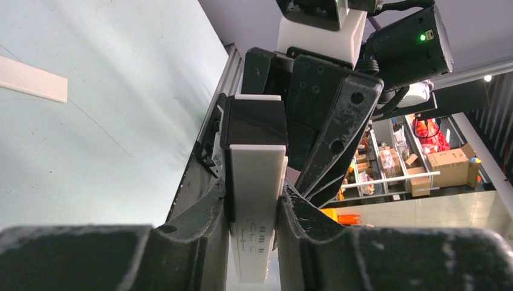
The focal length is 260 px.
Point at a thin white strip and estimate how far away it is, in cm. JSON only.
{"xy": [30, 78], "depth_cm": 24.8}
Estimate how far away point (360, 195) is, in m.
4.286
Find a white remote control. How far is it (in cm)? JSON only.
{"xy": [256, 182], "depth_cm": 9.8}
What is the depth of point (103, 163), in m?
0.301
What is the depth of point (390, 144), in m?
4.341
